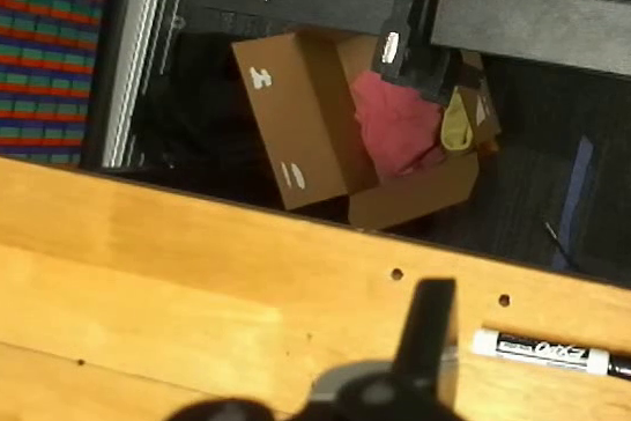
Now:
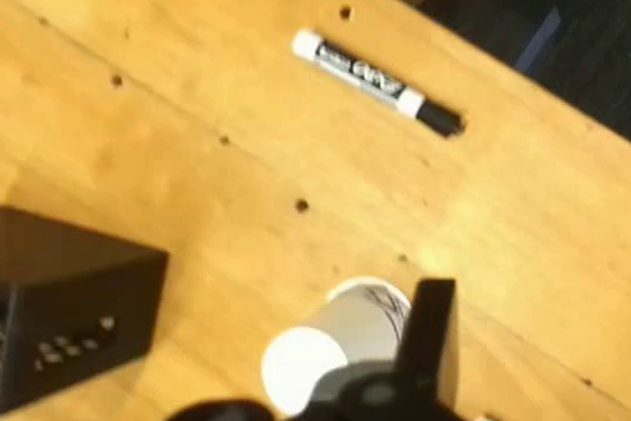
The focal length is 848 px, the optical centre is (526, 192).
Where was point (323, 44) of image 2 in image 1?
[500, 338]
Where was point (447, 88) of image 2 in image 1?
[623, 335]
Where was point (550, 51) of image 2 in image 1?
[593, 177]
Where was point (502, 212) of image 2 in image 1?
out of view
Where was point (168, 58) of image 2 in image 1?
hidden
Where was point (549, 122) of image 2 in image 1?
out of view
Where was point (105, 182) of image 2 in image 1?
out of view
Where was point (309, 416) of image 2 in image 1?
on the gripper
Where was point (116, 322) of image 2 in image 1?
out of view
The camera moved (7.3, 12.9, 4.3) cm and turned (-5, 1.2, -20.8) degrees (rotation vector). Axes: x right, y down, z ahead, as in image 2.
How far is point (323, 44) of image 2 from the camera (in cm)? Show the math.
Match in image 1: (500, 338)
Lens distortion: small
Corrected for the turn = (500, 338) rotated by (5, -1.2, 20.8) degrees = (446, 243)
Parallax in y = 243 - 44 = 199 px
Pixels from centre = 243 - 192 = 51 px
Depth = (focal length * move down - pixels from centre * move ahead) / parallax = (848 * 12.9 - 51 * 4.3) / 199 = (10939.2 - 219.3) / 199 = 10719.9 / 199 = 53.9 cm
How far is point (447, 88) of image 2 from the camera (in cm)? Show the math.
Match in image 1: (623, 335)
Lens distortion: small
Corrected for the turn = (623, 335) rotated by (5, -1.2, 20.8) degrees = (561, 283)
Parallax in y = 283 - 88 = 195 px
Pixels from centre = 283 - 192 = 91 px
Depth = (focal length * move down - pixels from centre * move ahead) / parallax = (848 * 12.9 - 91 * 4.3) / 195 = (10939.2 - 391.3) / 195 = 10547.9 / 195 = 54.1 cm
